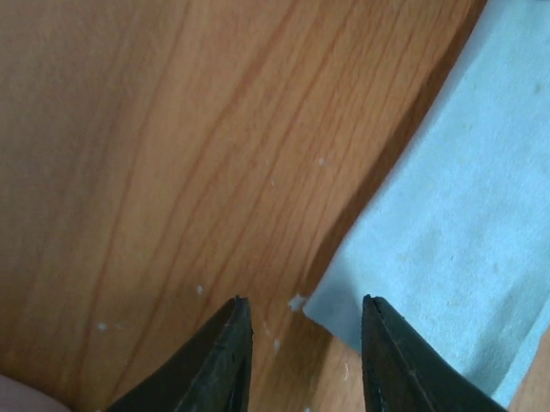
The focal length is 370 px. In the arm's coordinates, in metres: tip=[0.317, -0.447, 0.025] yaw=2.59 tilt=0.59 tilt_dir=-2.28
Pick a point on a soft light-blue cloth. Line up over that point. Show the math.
Soft light-blue cloth: at (470, 238)
Spot straight below the gripper: (301, 310)
Gap right in the picture ≈ 0.052 m
Gap up in the picture ≈ 0.020 m
Picture right, in the arm's axes = (cos(yaw), sin(yaw)) = (cos(2.59), sin(2.59)) = (-0.852, 0.524)
Picture up, in the arm's axes = (-sin(yaw), cos(yaw)) = (-0.524, -0.852)
Move = gap right × picture right + gap up × picture up = 0.052 × (-0.852, 0.524) + 0.020 × (-0.524, -0.852) = (-0.055, 0.010) m
Target = tip + move = (0.317, -0.447) + (-0.055, 0.010) = (0.262, -0.437) m
Length of the move = √((-0.055)² + 0.010²) = 0.056 m
Lined up before the move (within 0.02 m)? 0.056 ≥ 0.02, so no
